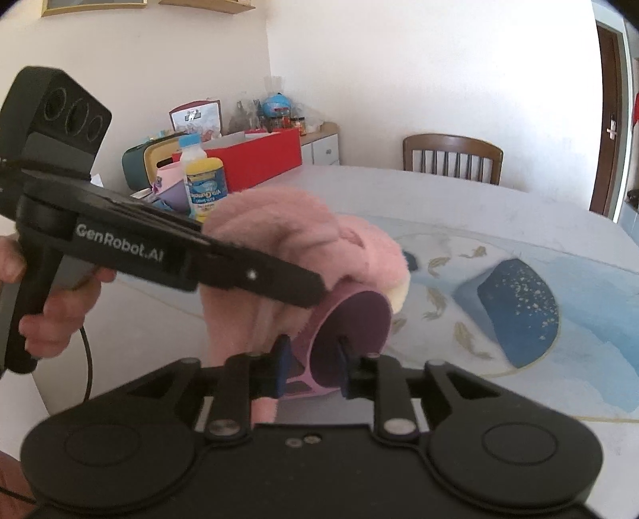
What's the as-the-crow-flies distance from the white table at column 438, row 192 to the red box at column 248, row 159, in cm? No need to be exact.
42 centimetres
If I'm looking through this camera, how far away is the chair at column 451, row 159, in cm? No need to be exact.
118 centimetres
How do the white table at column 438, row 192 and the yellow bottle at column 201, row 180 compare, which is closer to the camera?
The yellow bottle
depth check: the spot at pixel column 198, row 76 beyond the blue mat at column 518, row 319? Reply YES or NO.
YES
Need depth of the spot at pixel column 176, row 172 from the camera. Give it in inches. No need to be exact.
21 inches
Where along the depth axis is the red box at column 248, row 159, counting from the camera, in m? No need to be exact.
0.63 metres
